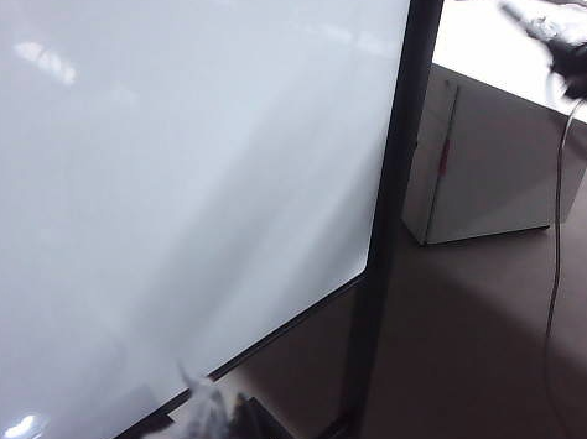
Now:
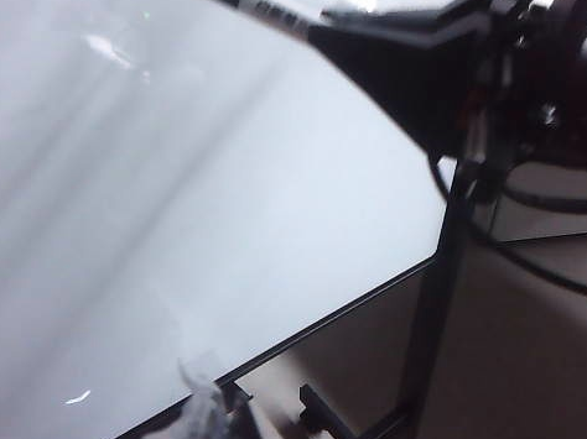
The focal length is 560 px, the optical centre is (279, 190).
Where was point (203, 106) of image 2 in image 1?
[122, 152]
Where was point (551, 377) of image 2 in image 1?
[486, 372]
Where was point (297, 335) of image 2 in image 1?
[238, 358]
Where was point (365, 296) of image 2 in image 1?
[300, 315]
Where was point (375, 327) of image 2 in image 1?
[320, 333]
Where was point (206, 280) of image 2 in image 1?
[135, 317]
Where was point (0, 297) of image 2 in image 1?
out of view
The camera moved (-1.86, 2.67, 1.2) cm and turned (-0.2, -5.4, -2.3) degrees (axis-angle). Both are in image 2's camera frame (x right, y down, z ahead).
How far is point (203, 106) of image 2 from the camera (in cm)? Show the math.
Match in image 1: (122, 152)
Lens distortion: small
Corrected for the turn = (122, 152) rotated by (0.2, 5.4, 2.3) degrees = (179, 146)
Shift in y = 146 - 106 = 40 px
Pixels from centre = 146 - 190 = -44 px
Depth = (focal length · move down - pixels from centre · move ahead) / shift = (560 · 2.67 - (-44) · 1.2) / 40 = (1495.2 - (-52.8)) / 40 = 1548 / 40 = 38.7 cm
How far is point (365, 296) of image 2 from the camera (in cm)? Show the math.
Match in image 1: (300, 315)
Lens distortion: small
Corrected for the turn = (300, 315) rotated by (0.2, 5.4, 2.3) degrees = (348, 316)
Shift in y = 316 - 296 = 20 px
Pixels from centre = 316 - 190 = 126 px
Depth = (focal length · move down - pixels from centre · move ahead) / shift = (560 · 2.67 - 126 · 1.2) / 20 = (1495.2 - 151.2) / 20 = 1344 / 20 = 67.2 cm
